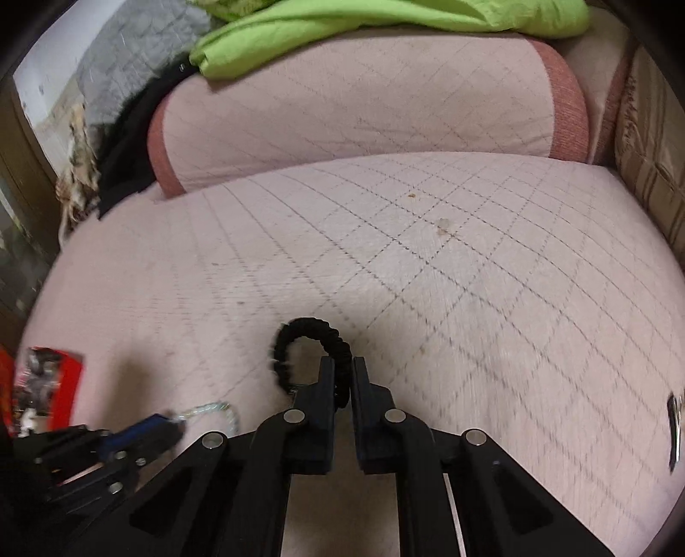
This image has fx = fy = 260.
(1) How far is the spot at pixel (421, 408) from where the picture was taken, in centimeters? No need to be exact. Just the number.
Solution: 13
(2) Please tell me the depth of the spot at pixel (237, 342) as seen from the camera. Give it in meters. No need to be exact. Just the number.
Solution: 0.17
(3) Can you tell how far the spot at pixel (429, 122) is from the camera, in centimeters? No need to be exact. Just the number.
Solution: 27
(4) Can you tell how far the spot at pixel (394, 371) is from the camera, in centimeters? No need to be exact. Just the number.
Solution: 14
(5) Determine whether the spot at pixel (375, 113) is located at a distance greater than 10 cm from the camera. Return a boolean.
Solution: True
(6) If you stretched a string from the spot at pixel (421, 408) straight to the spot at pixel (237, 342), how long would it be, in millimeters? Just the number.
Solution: 128
